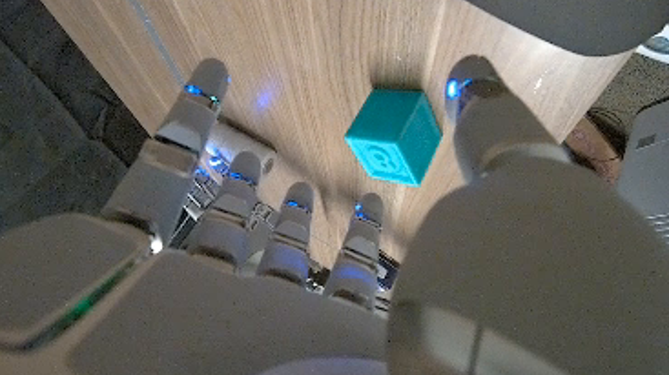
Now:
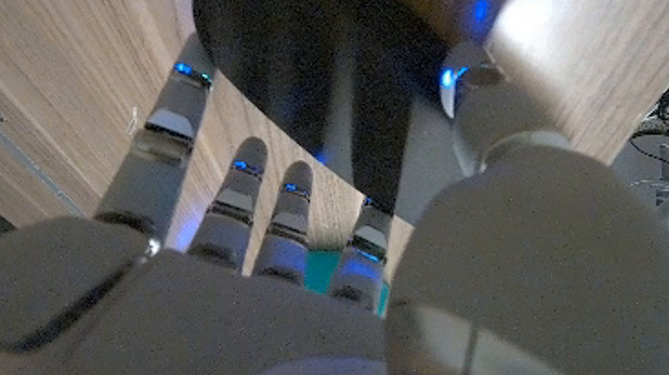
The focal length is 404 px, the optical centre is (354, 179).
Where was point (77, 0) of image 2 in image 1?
out of view
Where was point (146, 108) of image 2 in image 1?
out of view
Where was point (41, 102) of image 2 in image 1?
out of view
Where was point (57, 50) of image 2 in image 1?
out of view
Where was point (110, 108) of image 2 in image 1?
out of view
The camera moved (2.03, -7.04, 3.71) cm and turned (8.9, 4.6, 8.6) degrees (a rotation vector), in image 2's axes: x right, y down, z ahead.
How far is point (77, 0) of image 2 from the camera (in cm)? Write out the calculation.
Match in image 1: out of view, so can't triangulate
Depth ~ 20.3 cm
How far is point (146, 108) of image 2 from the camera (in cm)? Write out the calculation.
Match in image 1: out of view, so can't triangulate
Depth ~ 25.6 cm
